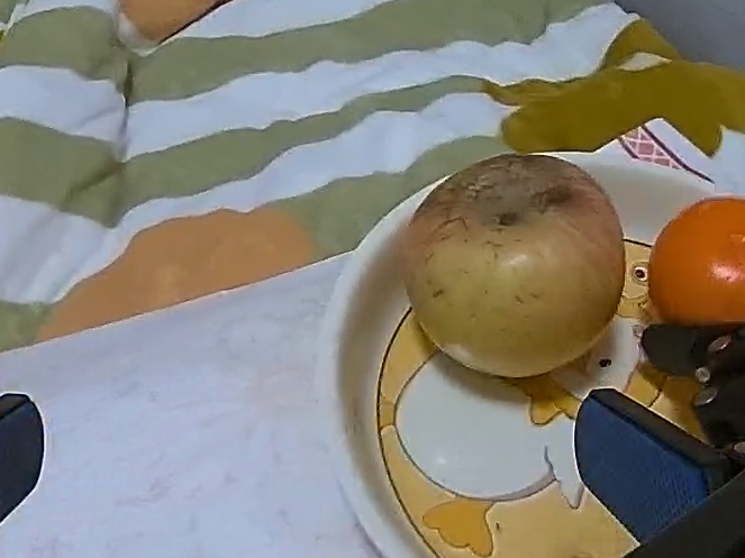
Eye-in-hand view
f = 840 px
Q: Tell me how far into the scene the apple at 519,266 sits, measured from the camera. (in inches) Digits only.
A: 9.3
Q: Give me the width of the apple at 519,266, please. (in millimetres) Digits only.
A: 70
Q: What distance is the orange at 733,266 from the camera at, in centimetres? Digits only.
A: 23.9
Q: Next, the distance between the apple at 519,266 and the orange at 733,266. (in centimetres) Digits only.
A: 7.2
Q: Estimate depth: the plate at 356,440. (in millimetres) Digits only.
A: 237
